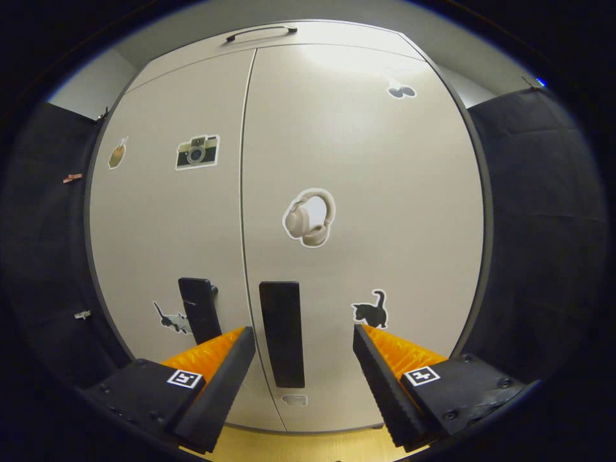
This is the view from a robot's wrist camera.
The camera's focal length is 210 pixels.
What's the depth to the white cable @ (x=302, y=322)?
Not visible.
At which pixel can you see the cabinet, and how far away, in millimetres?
(x=468, y=192), 168 mm
